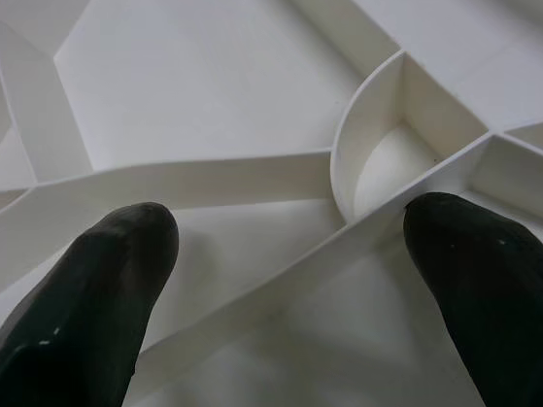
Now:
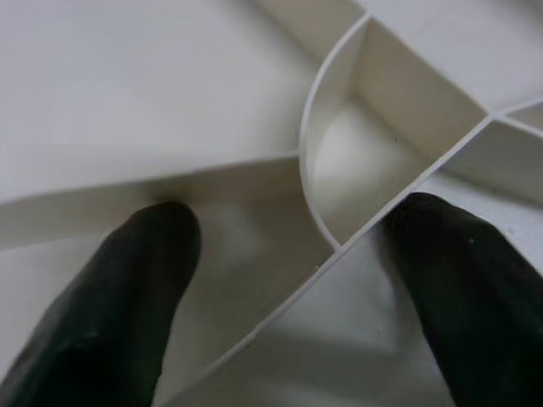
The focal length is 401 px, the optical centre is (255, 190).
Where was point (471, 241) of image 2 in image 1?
on the gripper
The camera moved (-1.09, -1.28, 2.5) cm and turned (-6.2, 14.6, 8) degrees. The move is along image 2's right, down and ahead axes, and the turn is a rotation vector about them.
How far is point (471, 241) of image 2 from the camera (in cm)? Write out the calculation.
Match in image 1: it moves with the camera, so can't triangulate
Estimated depth ≈ 7.0 cm
